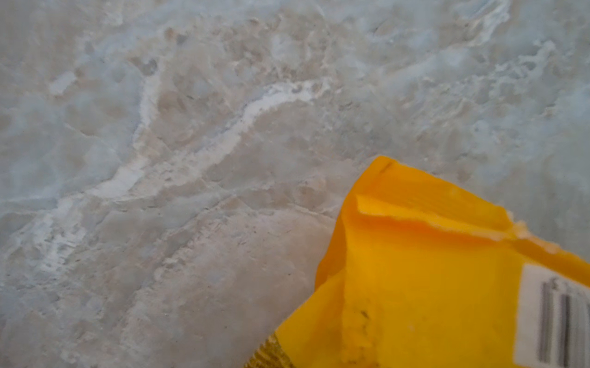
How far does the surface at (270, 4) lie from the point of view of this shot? It's 124 mm away.
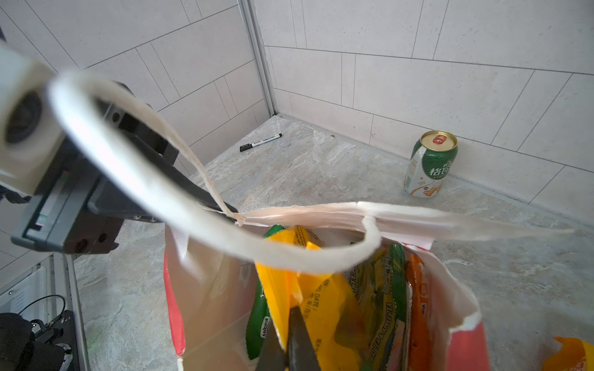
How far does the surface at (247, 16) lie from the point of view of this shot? It's 605 mm away.
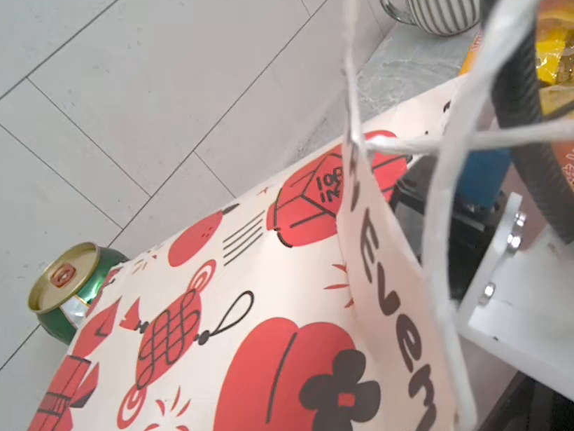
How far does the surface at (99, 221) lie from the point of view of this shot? It's 478 mm away.
